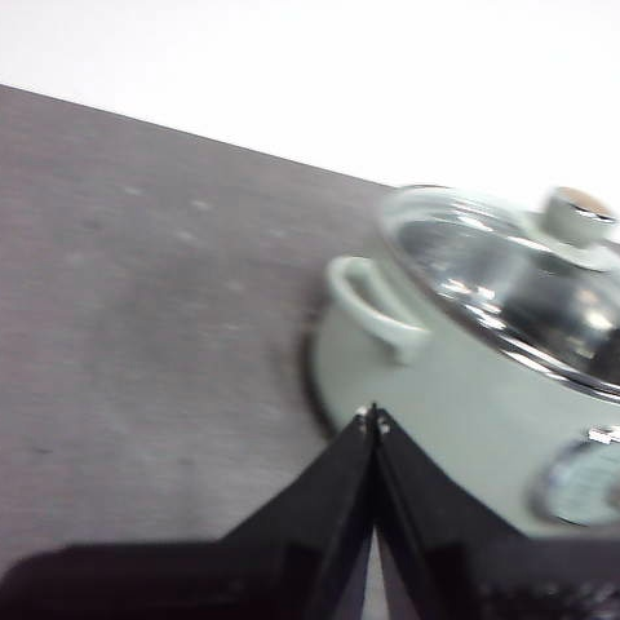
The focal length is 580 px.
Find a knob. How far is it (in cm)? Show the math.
Pixel: (576, 218)
Edges: (547, 204), (608, 234)
Span in the image = √((608 - 547)² + (234 - 204)²) = 68 px
Actual span ≈ 4.0 cm
Distance from the camera = focal length · actual span / span in the image = 580 · 4.0 / 68 = 34.1 cm
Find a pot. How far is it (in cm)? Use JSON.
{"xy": [545, 373], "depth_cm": 28.4}
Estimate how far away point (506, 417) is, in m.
0.30
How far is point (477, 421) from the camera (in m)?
0.30
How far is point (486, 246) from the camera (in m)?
0.47
